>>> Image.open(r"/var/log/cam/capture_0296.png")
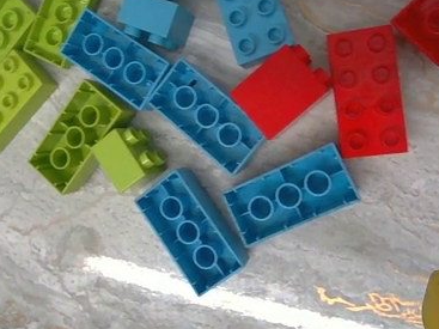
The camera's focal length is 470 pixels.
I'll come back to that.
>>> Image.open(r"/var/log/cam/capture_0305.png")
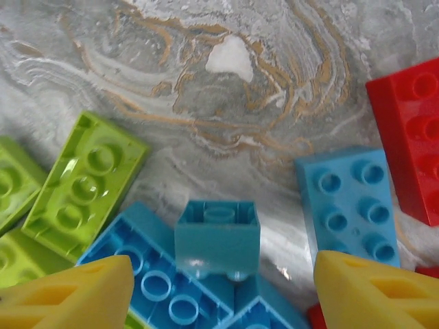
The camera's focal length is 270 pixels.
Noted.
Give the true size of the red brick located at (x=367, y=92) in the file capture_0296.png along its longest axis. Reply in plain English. Probably 2.4 inches.
